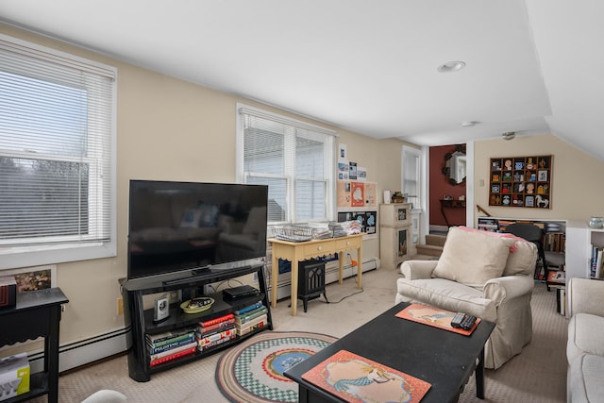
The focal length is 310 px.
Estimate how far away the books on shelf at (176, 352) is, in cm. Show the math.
Edge pixels: (150, 361), (196, 345)
True span ≈ 34.1 cm
Span in pixels = √((196 − 150)² + (361 − 345)²) = 49 px
Distance from the camera = focal length × true span / span in pixels = 310 × 34.1 / 49 = 215.7 cm
